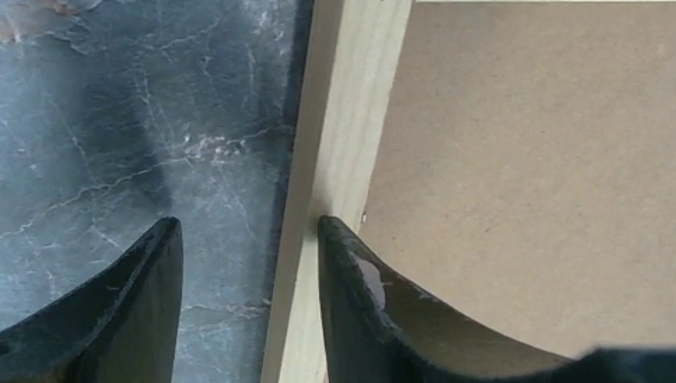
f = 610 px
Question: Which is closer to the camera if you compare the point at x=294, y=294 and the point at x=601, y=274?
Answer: point at x=294, y=294

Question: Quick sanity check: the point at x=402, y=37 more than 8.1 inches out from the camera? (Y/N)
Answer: N

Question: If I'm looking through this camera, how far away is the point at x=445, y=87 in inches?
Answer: 6.0

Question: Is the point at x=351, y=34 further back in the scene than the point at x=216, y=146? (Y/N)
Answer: N

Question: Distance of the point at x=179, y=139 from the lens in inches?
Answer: 5.5

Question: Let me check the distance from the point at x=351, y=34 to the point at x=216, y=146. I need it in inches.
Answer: 1.7

